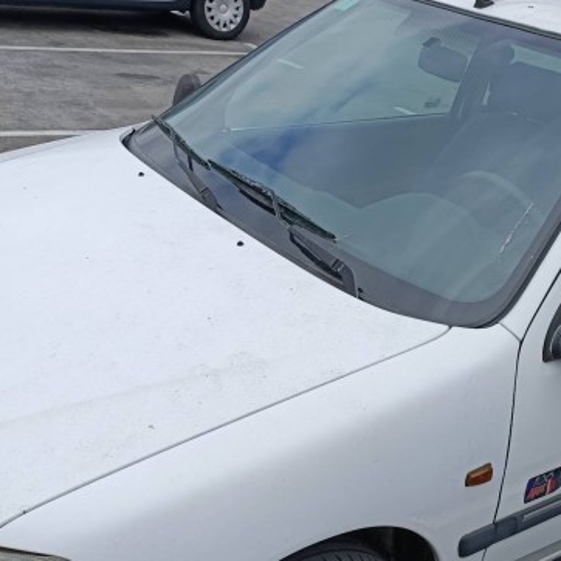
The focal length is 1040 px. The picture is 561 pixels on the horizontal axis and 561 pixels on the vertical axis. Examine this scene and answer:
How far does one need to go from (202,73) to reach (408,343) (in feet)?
24.0

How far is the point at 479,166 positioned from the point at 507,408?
68 centimetres

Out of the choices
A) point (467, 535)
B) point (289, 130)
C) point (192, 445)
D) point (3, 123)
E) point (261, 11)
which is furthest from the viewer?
point (261, 11)

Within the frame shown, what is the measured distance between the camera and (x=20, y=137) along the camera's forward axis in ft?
22.3

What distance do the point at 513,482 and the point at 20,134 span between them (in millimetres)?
5105

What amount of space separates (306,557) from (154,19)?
9.88 metres

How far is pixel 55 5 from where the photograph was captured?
988 centimetres

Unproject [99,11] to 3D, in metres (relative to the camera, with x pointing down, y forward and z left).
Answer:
(-2.71, 10.97, 1.82)

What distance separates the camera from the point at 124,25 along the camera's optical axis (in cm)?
1083

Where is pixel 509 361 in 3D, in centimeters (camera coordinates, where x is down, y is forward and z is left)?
(19, 234, -52)

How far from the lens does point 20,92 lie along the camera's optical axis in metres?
7.83

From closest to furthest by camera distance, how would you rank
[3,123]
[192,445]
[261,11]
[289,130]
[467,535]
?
[192,445]
[467,535]
[289,130]
[3,123]
[261,11]

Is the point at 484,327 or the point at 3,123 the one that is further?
the point at 3,123

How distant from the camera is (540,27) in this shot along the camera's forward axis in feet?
9.64

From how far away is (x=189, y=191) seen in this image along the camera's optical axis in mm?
2918

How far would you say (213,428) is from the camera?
80.5 inches

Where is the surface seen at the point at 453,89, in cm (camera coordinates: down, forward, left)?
(-55, 300, -50)

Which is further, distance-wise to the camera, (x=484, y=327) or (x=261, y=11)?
(x=261, y=11)

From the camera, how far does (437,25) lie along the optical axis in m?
3.17

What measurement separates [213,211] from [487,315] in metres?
0.82

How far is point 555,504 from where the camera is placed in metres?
2.64

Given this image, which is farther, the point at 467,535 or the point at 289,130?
the point at 289,130

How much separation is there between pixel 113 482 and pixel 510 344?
3.15 feet
